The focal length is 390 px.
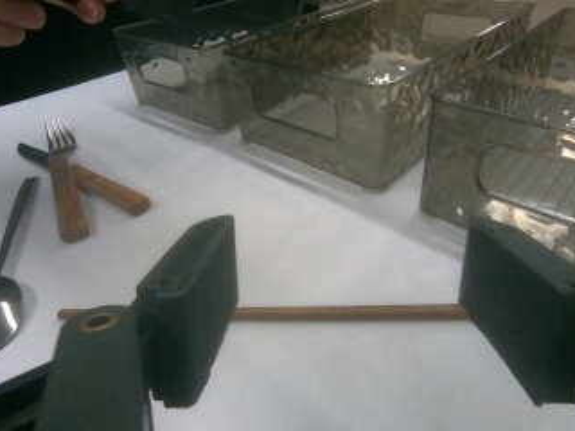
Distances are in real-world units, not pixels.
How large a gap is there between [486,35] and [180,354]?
0.333m

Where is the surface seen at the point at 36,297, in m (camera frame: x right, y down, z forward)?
(-0.138, 0.045, 0.224)

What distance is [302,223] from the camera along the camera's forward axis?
0.253m

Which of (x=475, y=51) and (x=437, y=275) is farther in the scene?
(x=475, y=51)

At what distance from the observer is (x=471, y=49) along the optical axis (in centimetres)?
28.8

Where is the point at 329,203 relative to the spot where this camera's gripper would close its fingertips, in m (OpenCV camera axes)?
(0.013, -0.015, 0.155)

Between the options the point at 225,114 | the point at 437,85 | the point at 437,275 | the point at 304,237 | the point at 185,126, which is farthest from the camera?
the point at 185,126

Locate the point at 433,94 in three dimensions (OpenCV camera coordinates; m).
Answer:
(0.078, -0.065, 0.203)

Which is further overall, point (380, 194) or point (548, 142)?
point (380, 194)

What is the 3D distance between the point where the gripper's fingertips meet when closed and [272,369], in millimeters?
90

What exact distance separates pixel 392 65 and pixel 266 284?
1.211ft

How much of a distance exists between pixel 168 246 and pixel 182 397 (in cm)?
18.5

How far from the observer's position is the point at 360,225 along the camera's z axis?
0.245m

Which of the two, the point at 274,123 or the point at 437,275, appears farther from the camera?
the point at 274,123

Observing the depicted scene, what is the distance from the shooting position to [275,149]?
1.062 ft

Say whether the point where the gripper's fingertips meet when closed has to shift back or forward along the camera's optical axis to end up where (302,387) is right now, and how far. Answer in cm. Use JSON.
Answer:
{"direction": "forward", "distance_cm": 5.4}

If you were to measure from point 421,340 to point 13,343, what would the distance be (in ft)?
0.650

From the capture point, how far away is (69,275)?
236 mm

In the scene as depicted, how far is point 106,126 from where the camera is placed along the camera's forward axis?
40.7cm

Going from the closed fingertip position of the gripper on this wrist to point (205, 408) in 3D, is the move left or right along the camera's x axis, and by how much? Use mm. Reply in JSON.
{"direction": "left", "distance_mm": 50}

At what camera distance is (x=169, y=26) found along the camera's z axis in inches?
17.68

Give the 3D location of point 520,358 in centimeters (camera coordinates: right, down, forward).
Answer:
(4.7, 2.9, 7.6)

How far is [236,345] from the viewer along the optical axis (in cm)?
18.5

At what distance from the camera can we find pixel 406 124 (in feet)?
0.841

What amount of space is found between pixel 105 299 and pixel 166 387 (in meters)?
0.166

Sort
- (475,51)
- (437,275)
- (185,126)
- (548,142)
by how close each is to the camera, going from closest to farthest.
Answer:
(548,142) → (437,275) → (475,51) → (185,126)

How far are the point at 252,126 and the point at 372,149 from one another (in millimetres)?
121
